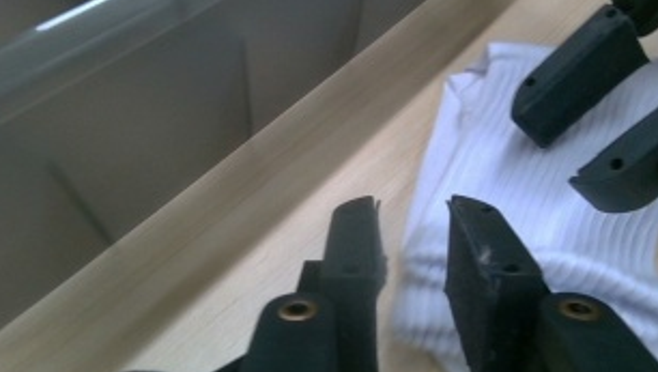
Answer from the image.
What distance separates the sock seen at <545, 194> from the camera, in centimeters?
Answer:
14.9 centimeters
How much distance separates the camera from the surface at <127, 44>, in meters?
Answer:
0.095 meters
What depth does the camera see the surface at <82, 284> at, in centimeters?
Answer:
14.5 centimeters
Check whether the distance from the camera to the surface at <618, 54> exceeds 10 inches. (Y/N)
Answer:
N
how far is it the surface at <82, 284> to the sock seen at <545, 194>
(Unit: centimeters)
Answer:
14.8 centimeters
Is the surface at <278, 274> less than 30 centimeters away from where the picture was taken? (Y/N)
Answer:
Y
